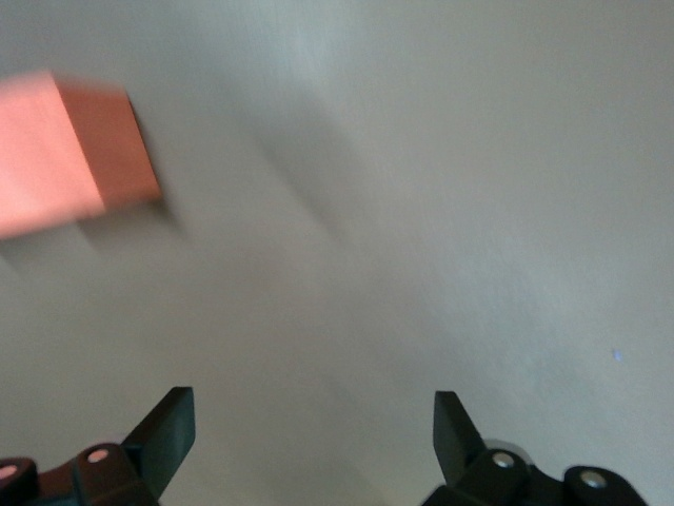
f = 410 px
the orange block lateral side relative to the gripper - Left.
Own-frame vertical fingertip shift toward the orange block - Up.
